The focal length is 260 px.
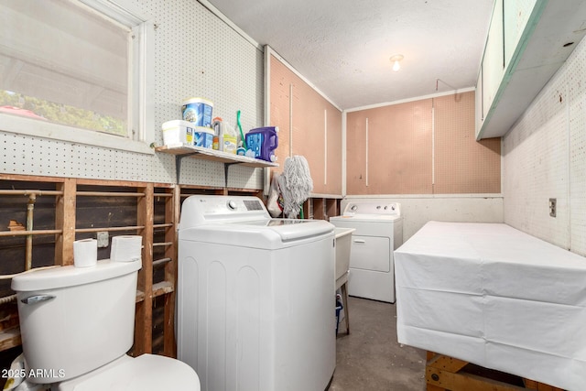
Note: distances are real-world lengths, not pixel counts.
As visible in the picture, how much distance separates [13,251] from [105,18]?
1221 millimetres

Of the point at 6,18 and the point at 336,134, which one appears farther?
the point at 336,134

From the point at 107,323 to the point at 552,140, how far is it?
2584 millimetres

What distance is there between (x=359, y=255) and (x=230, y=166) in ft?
6.44

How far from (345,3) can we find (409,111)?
7.08 ft

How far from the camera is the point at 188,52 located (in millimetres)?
1712

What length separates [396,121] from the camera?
369 cm

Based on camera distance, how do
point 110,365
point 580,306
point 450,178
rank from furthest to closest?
point 450,178 > point 110,365 > point 580,306

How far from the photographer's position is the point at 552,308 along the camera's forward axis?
0.96 meters

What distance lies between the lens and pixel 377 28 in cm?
210

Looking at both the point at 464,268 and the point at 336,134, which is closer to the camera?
the point at 464,268

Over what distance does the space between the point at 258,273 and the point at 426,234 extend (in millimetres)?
1336

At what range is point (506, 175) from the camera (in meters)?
2.94

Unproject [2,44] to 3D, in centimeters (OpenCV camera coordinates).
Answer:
(-119, -62, 108)

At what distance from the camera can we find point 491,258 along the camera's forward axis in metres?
1.10

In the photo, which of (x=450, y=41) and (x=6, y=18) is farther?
(x=450, y=41)

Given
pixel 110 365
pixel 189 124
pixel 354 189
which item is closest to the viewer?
pixel 110 365

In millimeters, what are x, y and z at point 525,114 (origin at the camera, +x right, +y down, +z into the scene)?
(1906, -669, 2168)

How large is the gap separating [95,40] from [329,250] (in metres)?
1.70

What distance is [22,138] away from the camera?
3.49ft

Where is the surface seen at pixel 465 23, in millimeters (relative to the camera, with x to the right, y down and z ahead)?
(1323, -1320, 2023)

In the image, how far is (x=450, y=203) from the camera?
11.1ft

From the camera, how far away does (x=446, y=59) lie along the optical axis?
2545mm
